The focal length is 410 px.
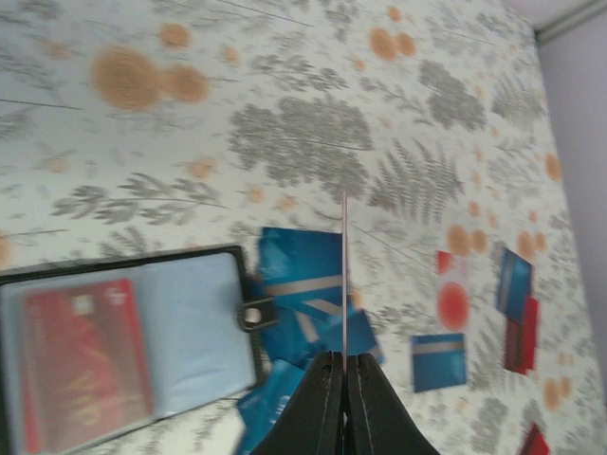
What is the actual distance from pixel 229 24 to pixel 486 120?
0.363 metres

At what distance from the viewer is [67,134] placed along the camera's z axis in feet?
0.893

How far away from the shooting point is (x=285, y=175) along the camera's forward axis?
35.2 cm

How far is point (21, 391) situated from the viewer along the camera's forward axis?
0.753 ft

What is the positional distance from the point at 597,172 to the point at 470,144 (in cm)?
31.1

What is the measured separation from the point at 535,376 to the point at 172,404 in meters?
0.448

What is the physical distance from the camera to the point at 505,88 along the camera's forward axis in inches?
22.93

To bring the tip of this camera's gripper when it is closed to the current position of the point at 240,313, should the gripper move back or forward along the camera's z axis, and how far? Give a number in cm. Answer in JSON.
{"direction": "forward", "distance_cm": 18.1}

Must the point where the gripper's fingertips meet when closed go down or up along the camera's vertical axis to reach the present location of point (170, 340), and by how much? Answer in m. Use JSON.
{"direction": "down", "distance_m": 0.038}

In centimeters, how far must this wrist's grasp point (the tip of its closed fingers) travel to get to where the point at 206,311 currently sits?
20.6

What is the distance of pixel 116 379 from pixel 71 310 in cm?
4.8

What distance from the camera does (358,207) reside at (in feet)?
1.280

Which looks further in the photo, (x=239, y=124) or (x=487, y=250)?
(x=487, y=250)

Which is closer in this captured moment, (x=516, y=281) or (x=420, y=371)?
(x=420, y=371)

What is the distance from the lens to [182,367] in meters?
0.271

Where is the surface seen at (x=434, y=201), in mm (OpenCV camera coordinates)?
(148, -29, 451)

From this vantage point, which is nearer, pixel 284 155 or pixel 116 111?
pixel 116 111

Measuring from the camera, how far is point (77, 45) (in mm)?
284

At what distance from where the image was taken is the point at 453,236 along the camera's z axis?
0.457 meters

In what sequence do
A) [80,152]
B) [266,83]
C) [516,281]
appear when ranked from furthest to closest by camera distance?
[516,281] → [266,83] → [80,152]

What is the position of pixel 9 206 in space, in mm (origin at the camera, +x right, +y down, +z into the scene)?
(-168, -12, 250)

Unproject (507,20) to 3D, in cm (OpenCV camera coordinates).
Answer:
(32.8, -33.2, 62.6)

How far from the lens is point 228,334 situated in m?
0.291

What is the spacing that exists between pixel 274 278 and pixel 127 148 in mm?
140

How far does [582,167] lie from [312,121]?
551mm

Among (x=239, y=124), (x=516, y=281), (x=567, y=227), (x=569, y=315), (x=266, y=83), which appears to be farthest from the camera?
(x=567, y=227)

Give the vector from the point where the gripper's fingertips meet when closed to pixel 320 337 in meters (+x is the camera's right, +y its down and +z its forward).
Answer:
(0.004, 0.057, 0.245)
